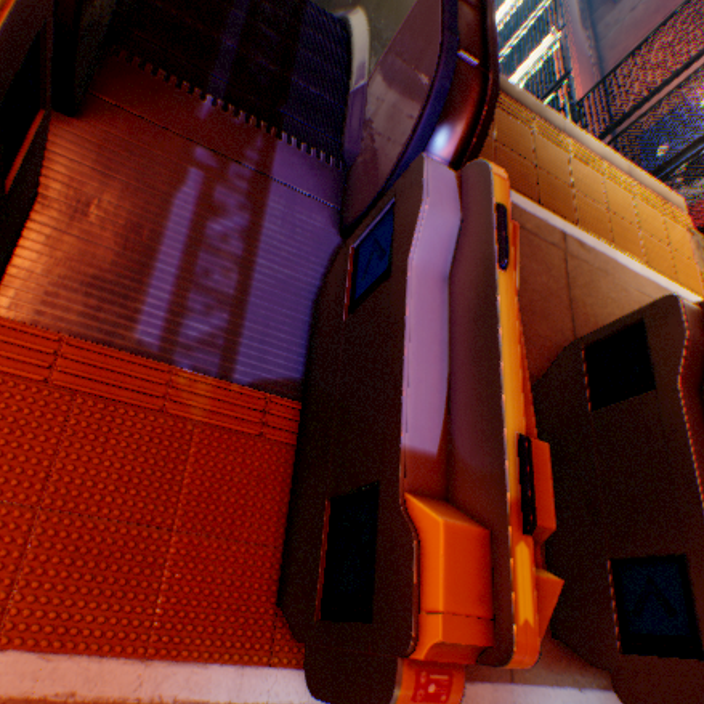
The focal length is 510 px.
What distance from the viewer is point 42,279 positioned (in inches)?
90.6

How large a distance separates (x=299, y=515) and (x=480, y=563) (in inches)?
41.3

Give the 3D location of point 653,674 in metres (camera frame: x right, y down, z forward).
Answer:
(1.44, 1.55, 2.36)

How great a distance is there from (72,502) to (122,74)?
2.35m

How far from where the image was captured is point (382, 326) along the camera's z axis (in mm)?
2131

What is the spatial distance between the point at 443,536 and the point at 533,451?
0.50 meters

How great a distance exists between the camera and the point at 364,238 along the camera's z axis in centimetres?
270

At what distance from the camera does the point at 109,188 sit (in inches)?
104

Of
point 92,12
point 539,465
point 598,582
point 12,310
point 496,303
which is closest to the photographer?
point 539,465

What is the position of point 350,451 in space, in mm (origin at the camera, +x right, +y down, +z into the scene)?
(-9, 407, 2032)

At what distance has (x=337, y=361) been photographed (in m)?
2.44

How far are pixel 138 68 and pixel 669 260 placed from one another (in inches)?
207

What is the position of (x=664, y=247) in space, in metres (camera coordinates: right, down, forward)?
(3.29, -1.06, 5.69)

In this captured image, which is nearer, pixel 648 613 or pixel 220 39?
pixel 648 613

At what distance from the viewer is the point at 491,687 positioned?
8.42 ft

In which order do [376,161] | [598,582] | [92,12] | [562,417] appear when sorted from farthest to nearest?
[562,417] → [376,161] → [598,582] → [92,12]

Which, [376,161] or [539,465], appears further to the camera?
[376,161]

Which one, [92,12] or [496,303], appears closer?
[496,303]

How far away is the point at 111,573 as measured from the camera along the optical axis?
194 centimetres

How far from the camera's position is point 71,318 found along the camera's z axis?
229 centimetres

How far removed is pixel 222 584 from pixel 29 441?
990mm

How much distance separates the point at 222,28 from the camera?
3577mm

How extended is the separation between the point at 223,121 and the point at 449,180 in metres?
1.63
